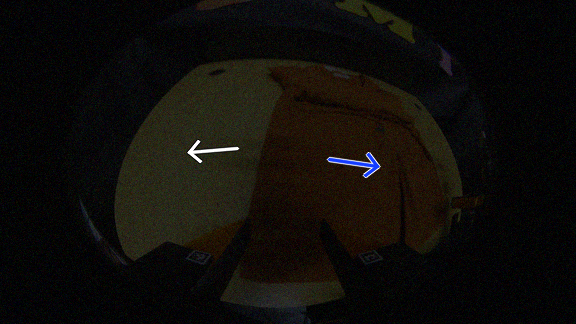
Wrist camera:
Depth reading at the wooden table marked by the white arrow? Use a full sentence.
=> The range from the camera to the wooden table marked by the white arrow is 7.0 inches.
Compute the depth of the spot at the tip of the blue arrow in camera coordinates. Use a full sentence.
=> Relative to the camera, the spot at the tip of the blue arrow sits at a depth of 7.2 inches.
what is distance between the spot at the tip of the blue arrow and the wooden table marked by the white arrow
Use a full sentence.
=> The vector from the spot at the tip of the blue arrow to the wooden table marked by the white arrow has a length of 11.0 inches.
